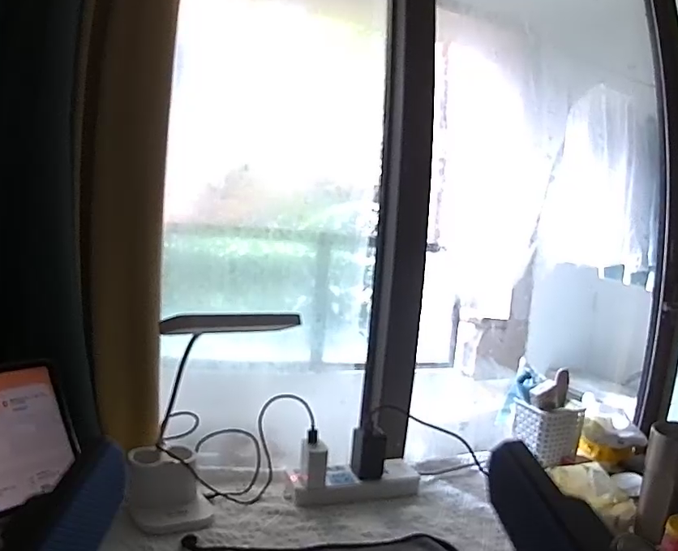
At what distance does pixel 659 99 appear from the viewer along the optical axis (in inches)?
44.36

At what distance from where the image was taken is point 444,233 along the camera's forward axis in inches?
35.07

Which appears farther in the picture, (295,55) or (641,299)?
(641,299)

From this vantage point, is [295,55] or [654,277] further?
[654,277]

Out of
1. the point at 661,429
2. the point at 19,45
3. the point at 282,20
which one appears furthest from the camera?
the point at 282,20

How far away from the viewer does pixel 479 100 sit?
89.8cm

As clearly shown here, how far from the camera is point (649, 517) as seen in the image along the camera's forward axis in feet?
1.64

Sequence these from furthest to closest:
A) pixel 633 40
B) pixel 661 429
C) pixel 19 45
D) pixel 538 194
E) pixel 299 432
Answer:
pixel 633 40 → pixel 538 194 → pixel 299 432 → pixel 661 429 → pixel 19 45

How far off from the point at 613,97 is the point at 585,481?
94.4 centimetres

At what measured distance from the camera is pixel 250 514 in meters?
0.57

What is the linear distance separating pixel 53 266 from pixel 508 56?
913 millimetres

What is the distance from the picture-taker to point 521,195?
0.96 meters

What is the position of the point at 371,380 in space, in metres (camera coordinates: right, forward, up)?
(0.058, 0.872, -0.187)

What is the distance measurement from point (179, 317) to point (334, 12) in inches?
26.02

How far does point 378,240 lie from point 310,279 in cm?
14.1

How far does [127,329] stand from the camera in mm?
598

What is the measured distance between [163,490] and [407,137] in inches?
26.29

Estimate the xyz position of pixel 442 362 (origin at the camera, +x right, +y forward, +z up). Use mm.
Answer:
(198, 919, -162)

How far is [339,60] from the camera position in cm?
82.0

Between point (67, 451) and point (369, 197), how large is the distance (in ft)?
2.05

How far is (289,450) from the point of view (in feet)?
2.72

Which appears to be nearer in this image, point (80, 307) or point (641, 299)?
point (80, 307)

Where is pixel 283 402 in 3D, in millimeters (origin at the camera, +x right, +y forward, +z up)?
(-95, 835, -218)
